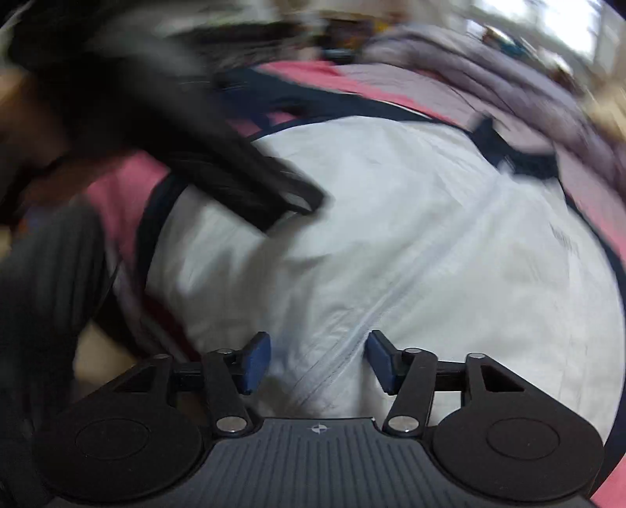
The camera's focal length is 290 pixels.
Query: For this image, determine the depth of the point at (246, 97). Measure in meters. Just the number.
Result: 0.458
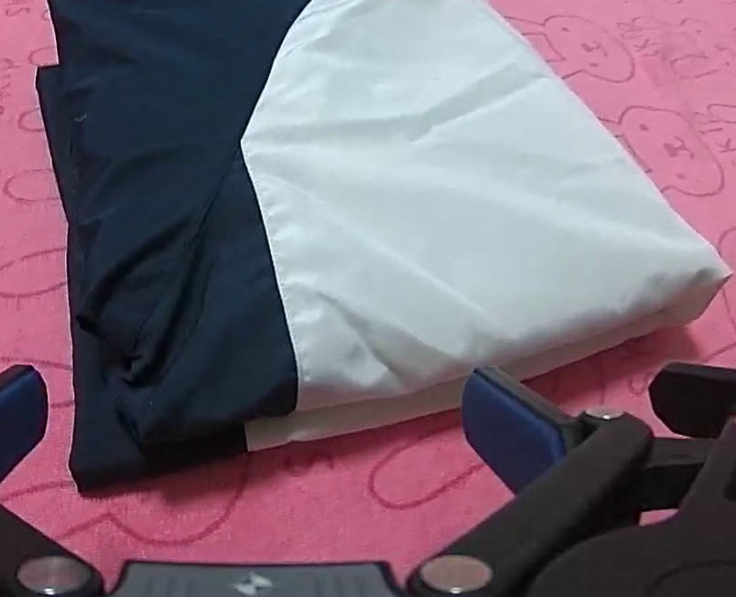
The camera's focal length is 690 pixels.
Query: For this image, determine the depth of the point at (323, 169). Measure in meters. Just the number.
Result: 0.233
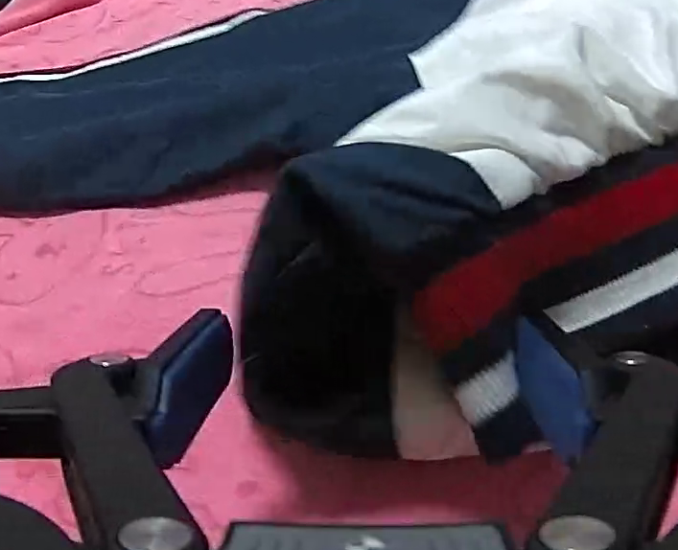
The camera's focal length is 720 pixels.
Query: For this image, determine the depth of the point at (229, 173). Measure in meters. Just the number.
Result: 0.330
